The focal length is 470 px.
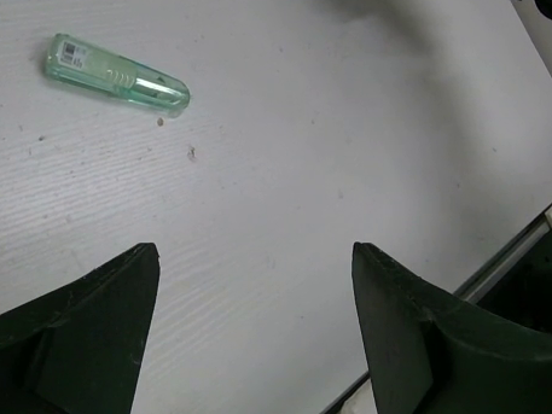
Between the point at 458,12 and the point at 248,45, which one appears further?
the point at 458,12

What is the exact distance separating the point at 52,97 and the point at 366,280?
21.7 centimetres

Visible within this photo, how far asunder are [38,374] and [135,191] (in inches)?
8.06

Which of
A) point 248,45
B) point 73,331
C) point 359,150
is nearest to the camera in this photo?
point 73,331

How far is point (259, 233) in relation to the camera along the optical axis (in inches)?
12.17

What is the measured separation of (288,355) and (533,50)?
22.20 inches

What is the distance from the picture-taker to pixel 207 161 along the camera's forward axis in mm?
304

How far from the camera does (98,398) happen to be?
10.0 cm

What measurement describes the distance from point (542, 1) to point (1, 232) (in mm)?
430

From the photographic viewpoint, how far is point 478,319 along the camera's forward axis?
8.4 cm

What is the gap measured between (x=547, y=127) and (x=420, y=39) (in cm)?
22.4

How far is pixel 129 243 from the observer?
0.857 ft

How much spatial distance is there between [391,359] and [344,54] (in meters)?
0.353

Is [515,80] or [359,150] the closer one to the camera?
[359,150]

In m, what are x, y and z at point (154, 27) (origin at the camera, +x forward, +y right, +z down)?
(0.311, -0.081, -0.120)

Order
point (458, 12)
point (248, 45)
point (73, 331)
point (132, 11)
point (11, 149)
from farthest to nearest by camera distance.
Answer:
point (458, 12), point (248, 45), point (132, 11), point (11, 149), point (73, 331)

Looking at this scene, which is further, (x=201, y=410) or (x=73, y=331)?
(x=201, y=410)

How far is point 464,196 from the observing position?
0.445m

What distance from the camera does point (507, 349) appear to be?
0.064 metres

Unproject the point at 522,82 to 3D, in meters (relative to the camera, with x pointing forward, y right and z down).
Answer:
(0.583, 0.305, -0.154)

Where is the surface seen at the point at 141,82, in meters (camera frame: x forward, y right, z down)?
(0.280, -0.080, -0.074)

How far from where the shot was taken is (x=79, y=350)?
0.298 ft

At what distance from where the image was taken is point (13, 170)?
0.239m
